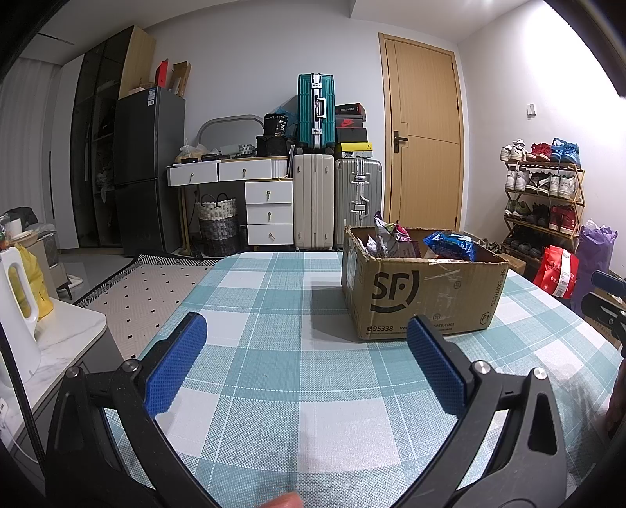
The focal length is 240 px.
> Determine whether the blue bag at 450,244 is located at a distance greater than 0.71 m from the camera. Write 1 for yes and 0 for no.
0
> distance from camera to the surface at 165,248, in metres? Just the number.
1.95
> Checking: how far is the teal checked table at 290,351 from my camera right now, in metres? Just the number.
0.30
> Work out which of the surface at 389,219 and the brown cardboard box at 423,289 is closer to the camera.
brown cardboard box at 423,289
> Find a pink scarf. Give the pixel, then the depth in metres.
Not in frame.
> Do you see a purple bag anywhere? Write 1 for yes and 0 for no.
1
